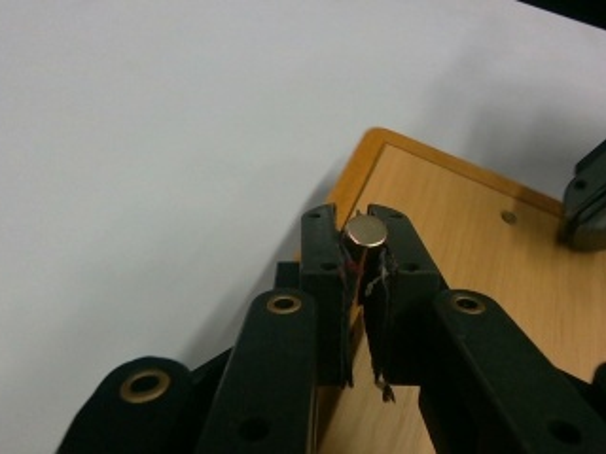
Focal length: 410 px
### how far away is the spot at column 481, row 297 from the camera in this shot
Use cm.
6.7 centimeters

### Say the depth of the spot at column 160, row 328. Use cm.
13.0 centimeters

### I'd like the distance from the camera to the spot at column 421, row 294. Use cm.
7.2 centimeters

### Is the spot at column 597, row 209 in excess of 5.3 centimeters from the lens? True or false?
True

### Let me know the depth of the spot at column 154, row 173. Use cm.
16.9 centimeters

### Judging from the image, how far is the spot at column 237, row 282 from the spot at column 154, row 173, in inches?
2.4 inches

